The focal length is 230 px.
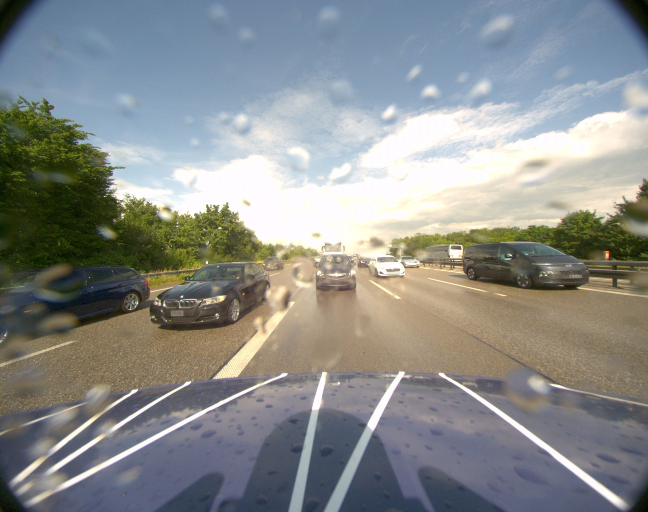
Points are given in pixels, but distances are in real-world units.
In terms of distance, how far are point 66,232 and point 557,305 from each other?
21691mm

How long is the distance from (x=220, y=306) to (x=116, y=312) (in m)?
3.71

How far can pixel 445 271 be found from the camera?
61.9 ft

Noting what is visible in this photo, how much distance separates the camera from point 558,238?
3733cm

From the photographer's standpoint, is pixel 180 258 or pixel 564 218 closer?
pixel 180 258

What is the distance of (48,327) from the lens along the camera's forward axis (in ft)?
15.6

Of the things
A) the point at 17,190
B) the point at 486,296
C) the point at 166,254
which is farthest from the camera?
the point at 166,254

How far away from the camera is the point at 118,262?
14334mm

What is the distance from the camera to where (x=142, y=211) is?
2464 centimetres

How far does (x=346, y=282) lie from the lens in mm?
9872

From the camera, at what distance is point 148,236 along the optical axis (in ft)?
58.9

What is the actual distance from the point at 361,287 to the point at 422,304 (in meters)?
4.06

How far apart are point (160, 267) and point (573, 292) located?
23811mm

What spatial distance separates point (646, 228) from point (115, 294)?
44.3 m

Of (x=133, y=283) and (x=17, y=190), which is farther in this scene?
(x=17, y=190)

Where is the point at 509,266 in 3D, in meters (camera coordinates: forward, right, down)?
(9.62, 7.79, 0.34)

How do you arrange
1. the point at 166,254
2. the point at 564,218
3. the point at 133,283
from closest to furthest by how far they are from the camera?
the point at 133,283 < the point at 166,254 < the point at 564,218

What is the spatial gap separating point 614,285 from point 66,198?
26.5 m

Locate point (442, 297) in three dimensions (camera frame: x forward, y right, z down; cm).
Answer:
(826, 425, 143)

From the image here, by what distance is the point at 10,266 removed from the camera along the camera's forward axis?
32.6 ft

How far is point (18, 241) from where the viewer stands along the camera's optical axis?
10325 mm

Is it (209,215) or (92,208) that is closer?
(92,208)

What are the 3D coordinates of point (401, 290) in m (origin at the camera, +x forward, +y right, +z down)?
(10.20, 3.41, 1.43)
